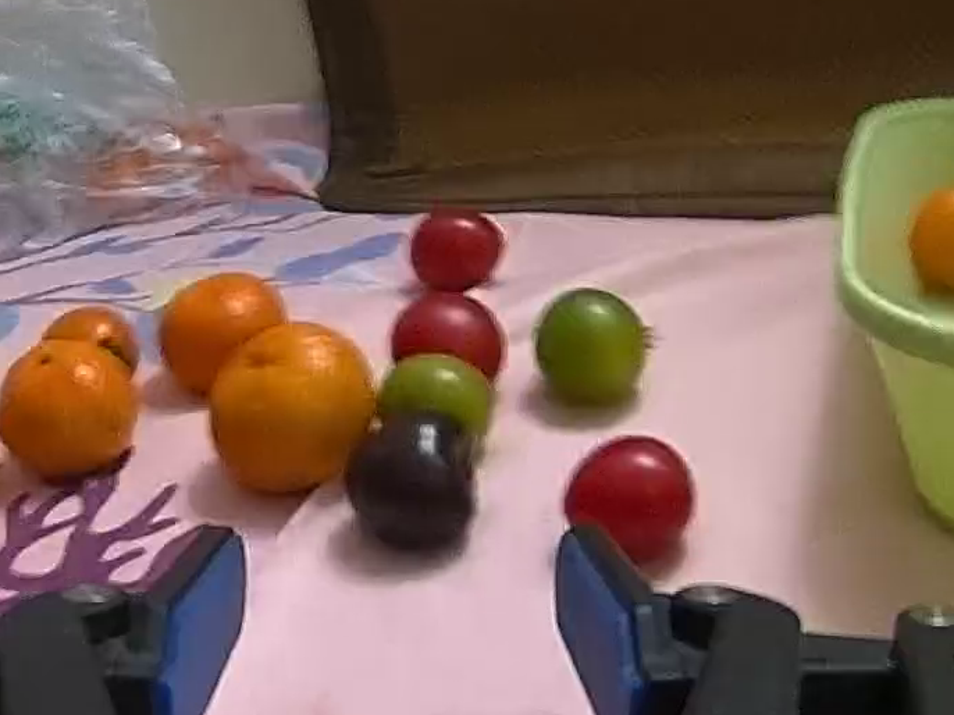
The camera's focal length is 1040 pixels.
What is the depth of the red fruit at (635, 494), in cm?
20.6
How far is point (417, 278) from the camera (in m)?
0.36
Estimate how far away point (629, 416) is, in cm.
25.3
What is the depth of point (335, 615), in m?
0.20
